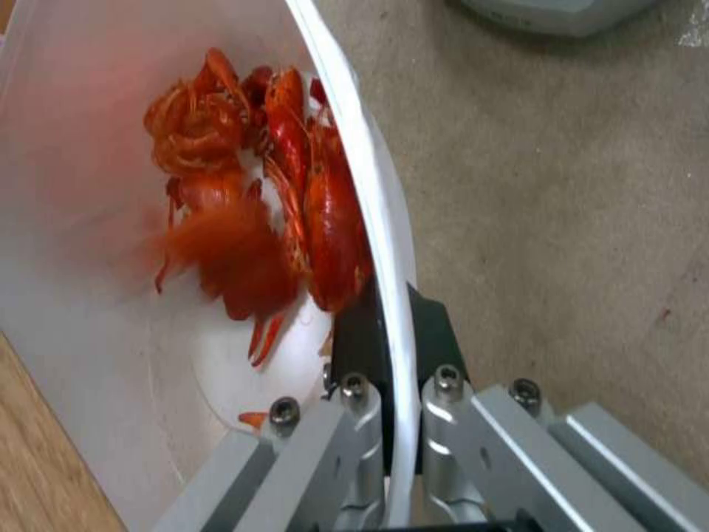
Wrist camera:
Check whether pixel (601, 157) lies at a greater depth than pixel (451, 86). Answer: No
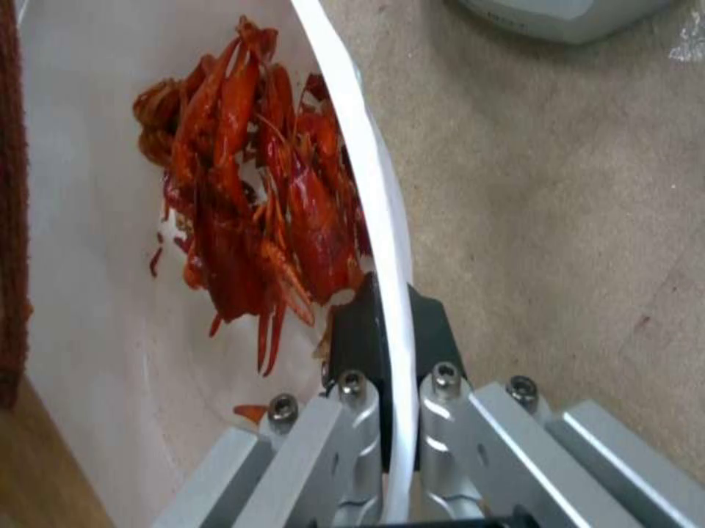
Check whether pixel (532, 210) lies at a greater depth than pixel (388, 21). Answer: No
